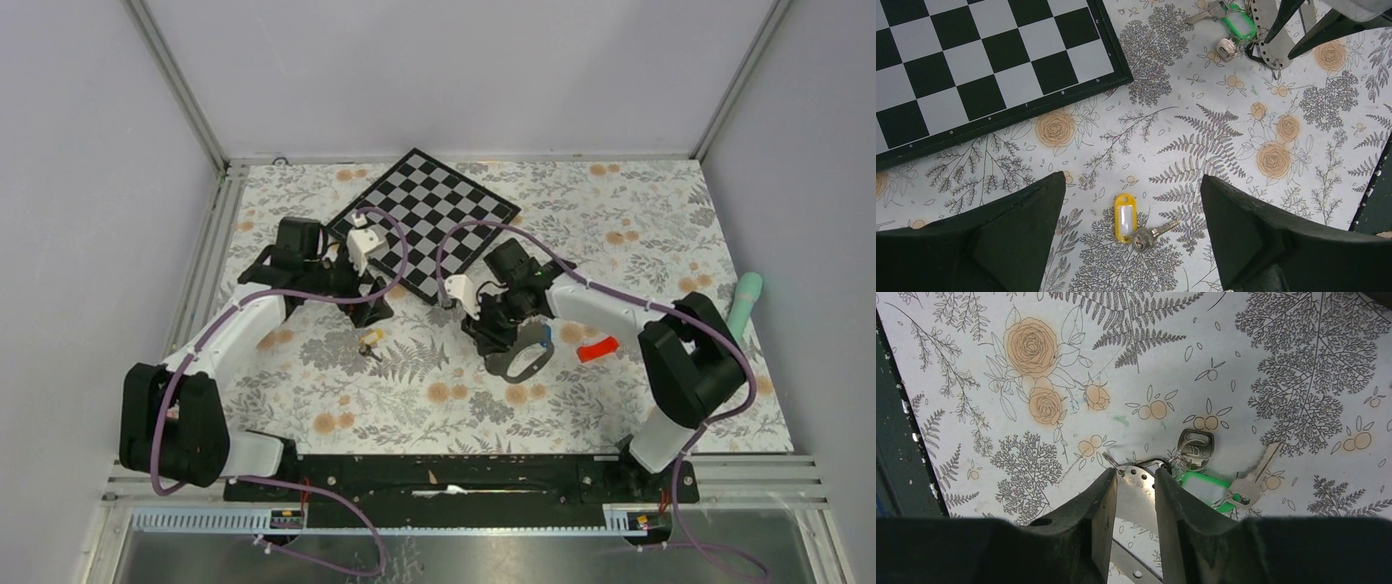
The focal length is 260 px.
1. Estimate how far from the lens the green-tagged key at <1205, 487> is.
In this image, the depth of the green-tagged key at <1205, 487> is roughly 7.4 in.
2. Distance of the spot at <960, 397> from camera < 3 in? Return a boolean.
false
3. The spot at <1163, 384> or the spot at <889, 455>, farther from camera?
Of the two, the spot at <1163, 384> and the spot at <889, 455>, the farther is the spot at <889, 455>.
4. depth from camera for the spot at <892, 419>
Relative to the camera, the spot at <892, 419> sits at a depth of 8.4 in.
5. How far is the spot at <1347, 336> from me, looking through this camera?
Relative to the camera, the spot at <1347, 336> sits at a depth of 6.1 in.
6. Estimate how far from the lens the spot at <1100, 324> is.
The distance from the camera to the spot at <1100, 324> comes out to 6.8 in.
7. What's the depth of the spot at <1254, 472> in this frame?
The z-distance from the camera to the spot at <1254, 472> is 7.1 in.
